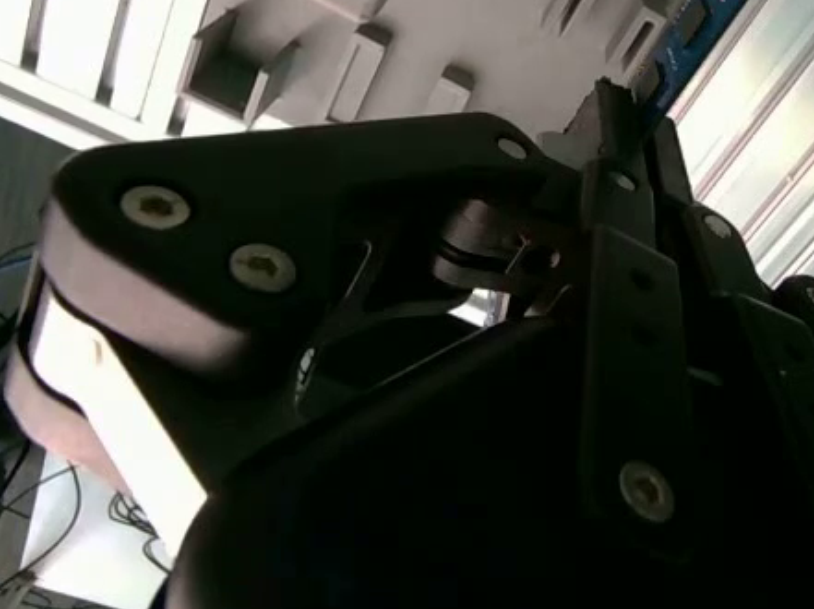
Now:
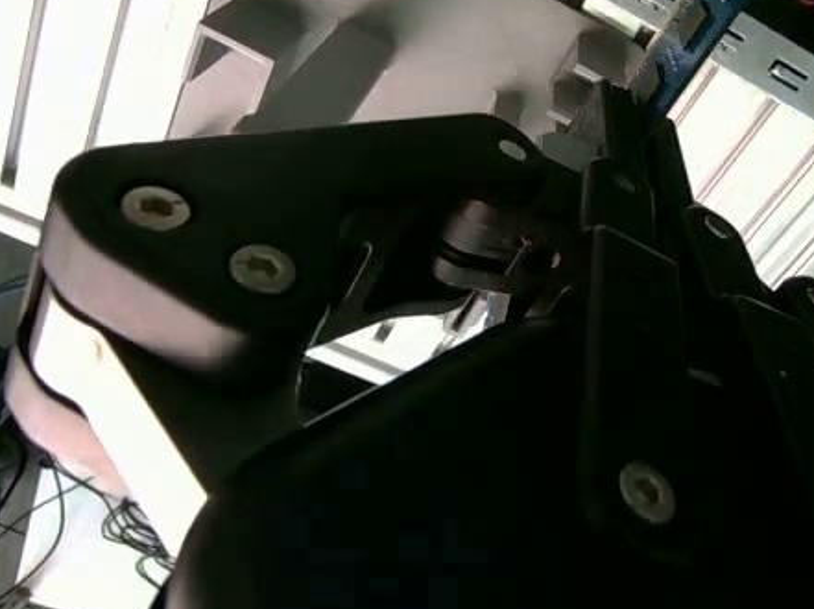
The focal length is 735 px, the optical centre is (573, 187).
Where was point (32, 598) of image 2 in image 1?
[37, 583]
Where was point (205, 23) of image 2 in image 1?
out of view
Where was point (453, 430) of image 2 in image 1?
on the gripper
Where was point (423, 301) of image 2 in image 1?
on the gripper
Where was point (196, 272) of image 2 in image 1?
on the gripper
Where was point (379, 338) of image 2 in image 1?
hidden
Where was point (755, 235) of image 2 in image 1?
out of view
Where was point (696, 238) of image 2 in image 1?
on the gripper
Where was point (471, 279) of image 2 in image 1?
on the gripper
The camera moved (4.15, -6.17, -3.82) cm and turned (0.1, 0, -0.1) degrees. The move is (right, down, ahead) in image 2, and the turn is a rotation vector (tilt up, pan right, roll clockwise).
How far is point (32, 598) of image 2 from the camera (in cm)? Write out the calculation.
Match in image 1: (37, 583)
Lens distortion: too large to triangulate
Estimated depth ≈ 189.4 cm
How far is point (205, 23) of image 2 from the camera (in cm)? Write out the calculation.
Match in image 1: out of view, so can't triangulate
Estimated depth ≈ 33.2 cm
